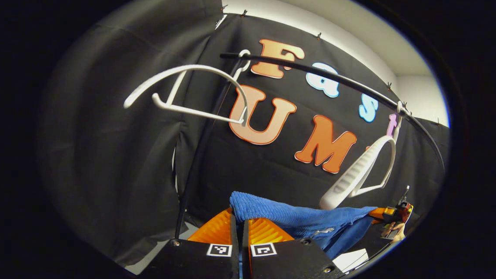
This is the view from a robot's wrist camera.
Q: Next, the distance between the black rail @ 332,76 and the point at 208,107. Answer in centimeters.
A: 64.3 centimeters.
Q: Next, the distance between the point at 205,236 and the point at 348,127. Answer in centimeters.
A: 88.5 centimeters.
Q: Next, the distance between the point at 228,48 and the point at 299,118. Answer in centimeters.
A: 61.2 centimeters.
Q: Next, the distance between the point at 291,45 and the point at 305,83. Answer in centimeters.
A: 31.1 centimeters.
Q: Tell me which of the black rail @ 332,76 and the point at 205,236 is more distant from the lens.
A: The black rail @ 332,76.
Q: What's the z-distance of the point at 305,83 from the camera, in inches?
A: 25.2 inches.
